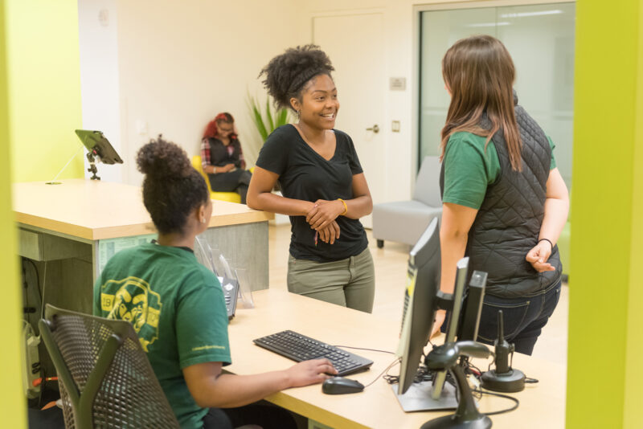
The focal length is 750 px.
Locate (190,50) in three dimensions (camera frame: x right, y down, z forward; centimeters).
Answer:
(-138, -172, 788)

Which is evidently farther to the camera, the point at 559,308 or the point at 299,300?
the point at 559,308

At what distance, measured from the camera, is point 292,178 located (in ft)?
9.14

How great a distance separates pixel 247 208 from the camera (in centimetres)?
299

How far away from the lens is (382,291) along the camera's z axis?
5.71 metres

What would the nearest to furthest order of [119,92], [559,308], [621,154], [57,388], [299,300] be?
1. [621,154]
2. [299,300]
3. [57,388]
4. [559,308]
5. [119,92]

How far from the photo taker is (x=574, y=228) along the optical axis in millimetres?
1340

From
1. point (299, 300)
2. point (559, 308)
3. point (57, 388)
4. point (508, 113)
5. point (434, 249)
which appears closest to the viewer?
point (434, 249)

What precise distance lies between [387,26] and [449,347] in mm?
6728

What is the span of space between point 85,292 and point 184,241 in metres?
1.95

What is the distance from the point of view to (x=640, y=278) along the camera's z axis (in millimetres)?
1298

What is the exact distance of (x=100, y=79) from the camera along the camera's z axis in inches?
297

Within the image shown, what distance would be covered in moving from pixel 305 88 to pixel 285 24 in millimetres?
6183

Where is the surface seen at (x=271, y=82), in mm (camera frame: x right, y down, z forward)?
(-197, -518, 2941)

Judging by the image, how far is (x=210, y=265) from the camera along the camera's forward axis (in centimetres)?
271

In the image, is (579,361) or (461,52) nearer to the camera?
(579,361)

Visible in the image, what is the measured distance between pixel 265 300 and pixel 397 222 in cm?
431

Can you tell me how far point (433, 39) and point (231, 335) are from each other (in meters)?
5.89

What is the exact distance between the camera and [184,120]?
7.88 metres

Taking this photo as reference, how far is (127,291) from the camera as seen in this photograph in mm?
1794

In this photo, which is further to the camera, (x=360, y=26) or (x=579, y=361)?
(x=360, y=26)

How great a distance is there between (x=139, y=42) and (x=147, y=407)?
6323mm

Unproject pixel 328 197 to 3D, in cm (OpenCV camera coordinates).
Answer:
(3, -6, 279)
